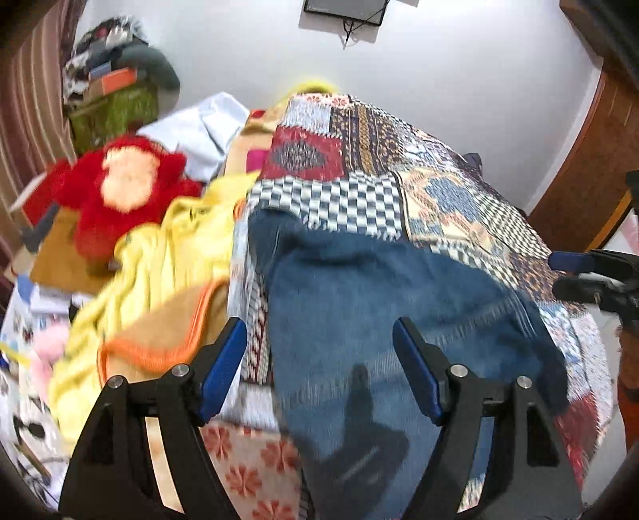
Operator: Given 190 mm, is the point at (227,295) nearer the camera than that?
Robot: No
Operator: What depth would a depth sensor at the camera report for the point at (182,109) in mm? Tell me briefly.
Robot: 1165 mm from the camera.
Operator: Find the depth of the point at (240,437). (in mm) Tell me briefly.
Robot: 190 mm or so.
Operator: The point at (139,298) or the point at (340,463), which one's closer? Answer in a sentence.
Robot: The point at (340,463) sits closer.
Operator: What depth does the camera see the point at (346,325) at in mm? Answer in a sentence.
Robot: That's 186 mm.
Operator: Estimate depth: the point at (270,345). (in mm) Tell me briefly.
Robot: Estimated at 200 mm.
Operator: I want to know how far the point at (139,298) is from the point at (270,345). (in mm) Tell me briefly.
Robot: Best guess: 134 mm.
